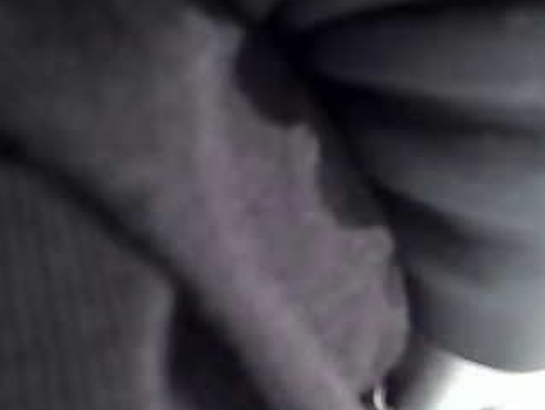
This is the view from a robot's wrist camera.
Please tell me the depth of the spot at [304, 204] as seen from the camera.
1: 4.4 inches
2: 1.3 inches
3: 1.9 inches
4: 2.9 inches
Answer: 4
Looking at this photo, what's the depth of the spot at [520, 151]?
1: 0.4 inches
2: 2.8 inches
3: 0.7 inches
4: 1.4 inches
Answer: 2
In the actual world, the spot at [304, 204] is how far from the spot at [212, 250]?
1: 1.3 inches
2: 0.7 inches
Answer: 2
How far off is the spot at [501, 299] from whoever took this picture?
1: 1.8 inches
2: 1.3 inches
3: 2.5 inches
4: 3.5 inches
Answer: 4
distance the spot at [69, 53] and the spot at [501, 299]
1: 1.1 inches
2: 1.8 inches
3: 2.9 inches
4: 4.8 inches
Answer: 3
